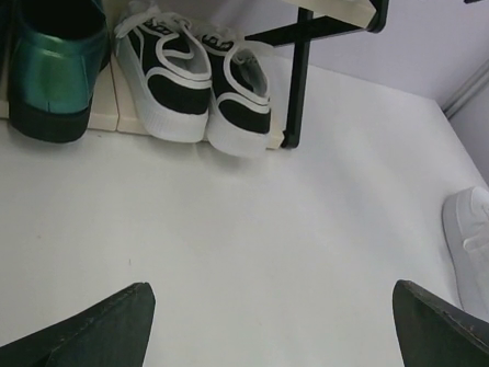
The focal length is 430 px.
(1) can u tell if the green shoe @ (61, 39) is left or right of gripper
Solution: left
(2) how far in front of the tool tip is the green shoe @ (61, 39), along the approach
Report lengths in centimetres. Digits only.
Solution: 28.2
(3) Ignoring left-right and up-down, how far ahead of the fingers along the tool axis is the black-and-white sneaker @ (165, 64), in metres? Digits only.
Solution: 0.352
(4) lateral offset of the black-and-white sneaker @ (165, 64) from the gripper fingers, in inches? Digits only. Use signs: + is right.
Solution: -4.5
